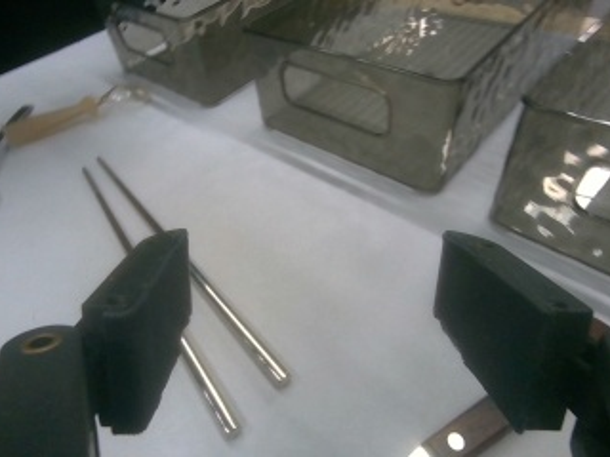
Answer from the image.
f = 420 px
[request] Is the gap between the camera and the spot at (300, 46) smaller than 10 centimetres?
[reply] No.
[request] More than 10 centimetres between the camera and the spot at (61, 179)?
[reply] Yes.
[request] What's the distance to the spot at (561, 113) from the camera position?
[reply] 18 centimetres.
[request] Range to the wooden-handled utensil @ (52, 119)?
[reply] 35 centimetres.
